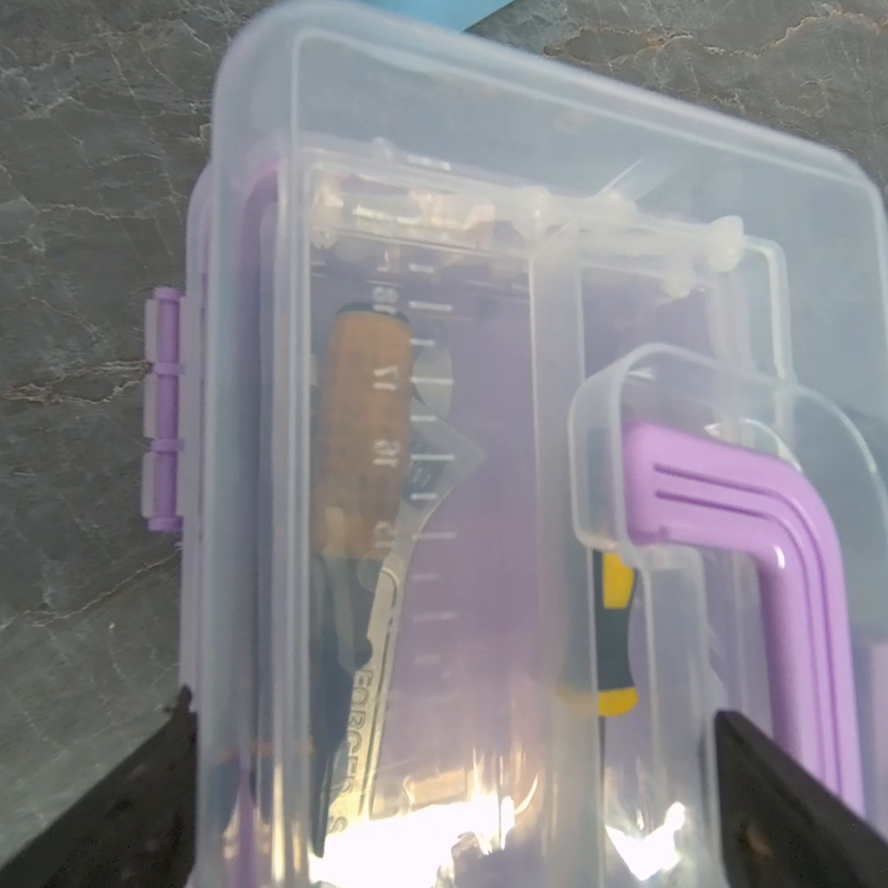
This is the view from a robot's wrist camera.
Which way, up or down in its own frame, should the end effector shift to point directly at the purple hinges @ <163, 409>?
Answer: Up.
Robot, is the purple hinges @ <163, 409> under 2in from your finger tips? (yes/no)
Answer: No.
